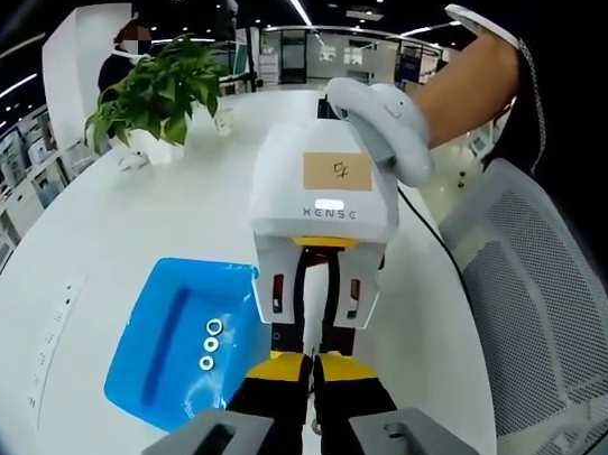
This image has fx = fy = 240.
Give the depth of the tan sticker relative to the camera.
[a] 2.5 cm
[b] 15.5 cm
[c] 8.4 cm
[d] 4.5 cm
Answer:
[c] 8.4 cm
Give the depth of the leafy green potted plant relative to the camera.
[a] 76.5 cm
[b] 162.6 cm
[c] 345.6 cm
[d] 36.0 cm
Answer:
[d] 36.0 cm
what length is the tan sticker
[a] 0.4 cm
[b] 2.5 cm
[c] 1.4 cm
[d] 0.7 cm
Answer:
[b] 2.5 cm
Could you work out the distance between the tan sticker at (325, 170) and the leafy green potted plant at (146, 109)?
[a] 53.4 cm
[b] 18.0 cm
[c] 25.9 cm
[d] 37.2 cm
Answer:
[a] 53.4 cm
